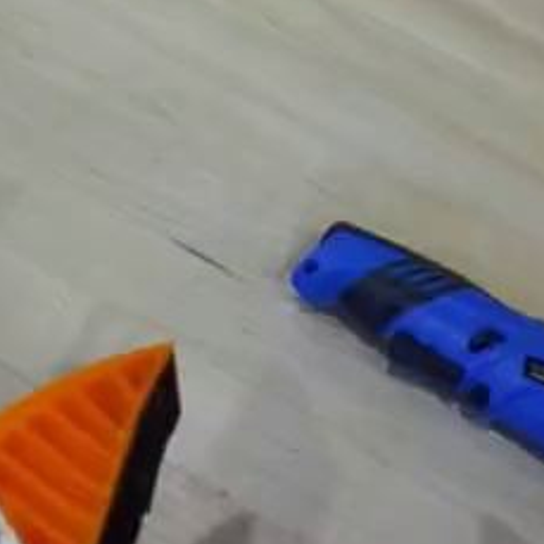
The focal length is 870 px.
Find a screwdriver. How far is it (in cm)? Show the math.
Position in the image: (457, 343)
Endpoints: (434, 391), (493, 298)
Apparent size = sqrt((493 - 434)**2 + (391 - 298)**2) = 110 px
Physical size ~ 5.0 cm
Distance from the camera = focal length * physical size / apparent size = 870 * 5.0 / 110 = 39.5 cm
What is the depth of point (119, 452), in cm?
17.3
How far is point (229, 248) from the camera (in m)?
0.424
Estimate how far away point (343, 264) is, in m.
0.393
